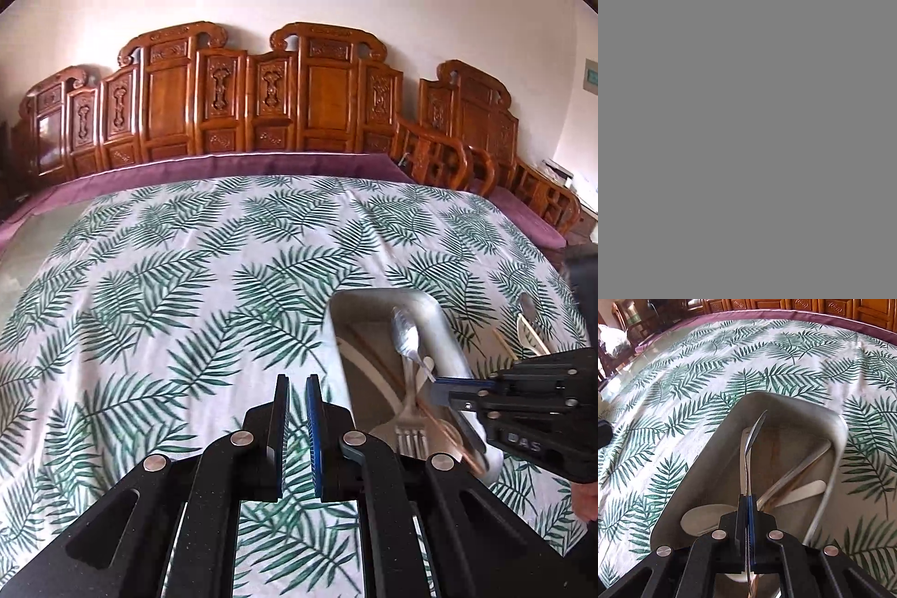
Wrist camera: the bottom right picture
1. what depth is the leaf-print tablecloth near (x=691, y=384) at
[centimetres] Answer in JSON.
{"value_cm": 33.4}
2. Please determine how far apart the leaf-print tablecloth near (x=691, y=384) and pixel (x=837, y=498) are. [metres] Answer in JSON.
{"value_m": 0.329}
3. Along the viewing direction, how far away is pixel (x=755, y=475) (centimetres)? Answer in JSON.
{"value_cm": 20.1}
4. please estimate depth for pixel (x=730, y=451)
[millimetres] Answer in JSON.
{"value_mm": 208}
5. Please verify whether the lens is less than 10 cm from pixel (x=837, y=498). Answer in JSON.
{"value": false}
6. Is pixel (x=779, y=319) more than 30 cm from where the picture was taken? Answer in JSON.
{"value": true}
